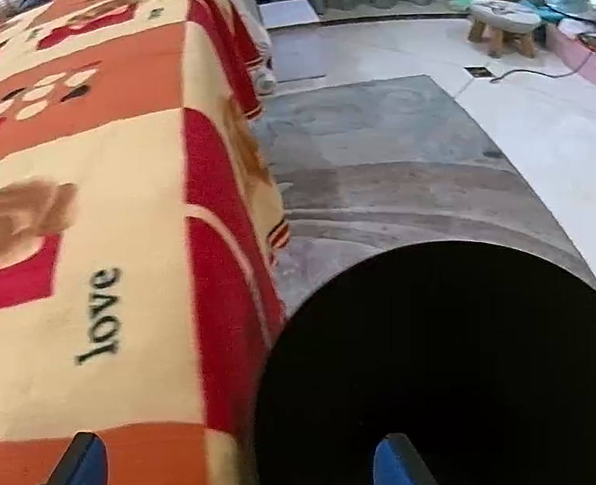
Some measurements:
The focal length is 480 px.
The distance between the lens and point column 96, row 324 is 8.7 inches.
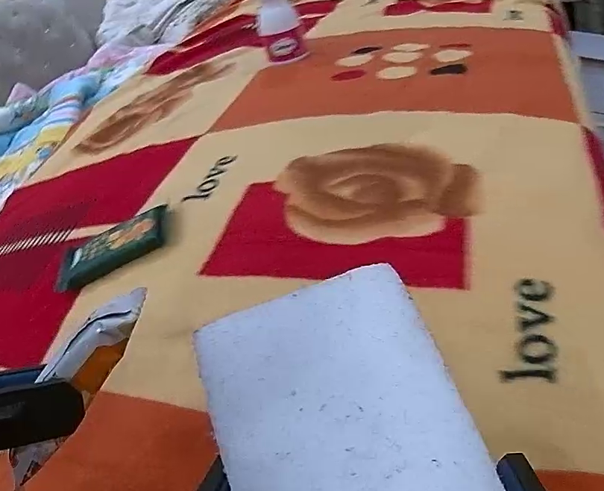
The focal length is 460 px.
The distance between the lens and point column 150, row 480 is 7.1 inches.
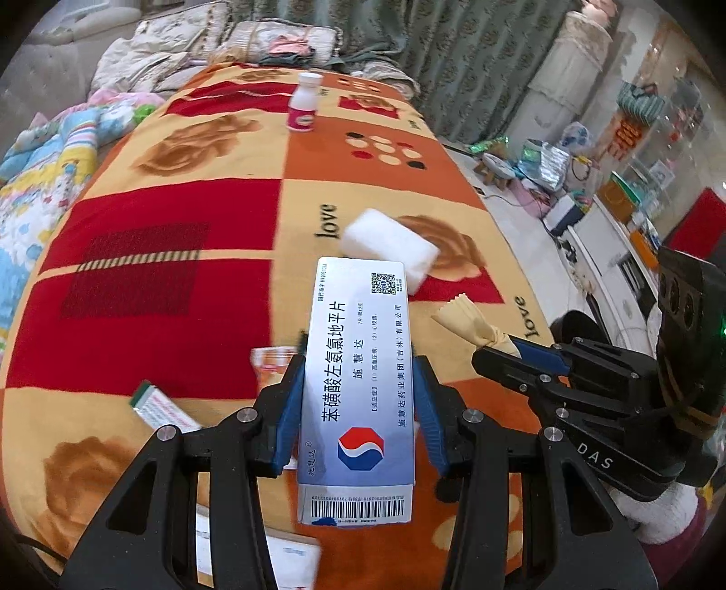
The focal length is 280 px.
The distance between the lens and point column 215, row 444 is 2.5 inches.
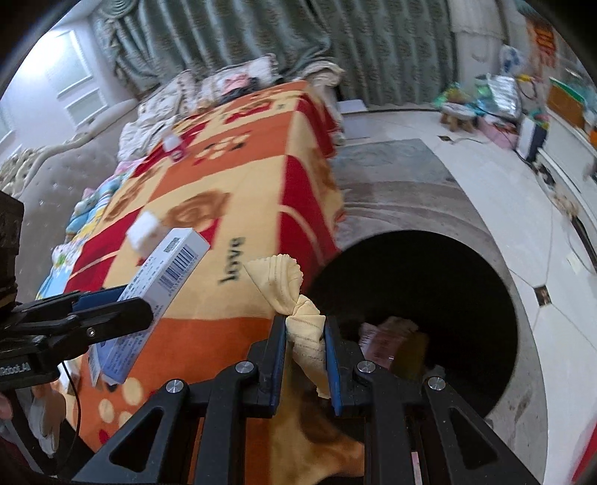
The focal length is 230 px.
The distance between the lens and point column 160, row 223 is 11.1 inches.
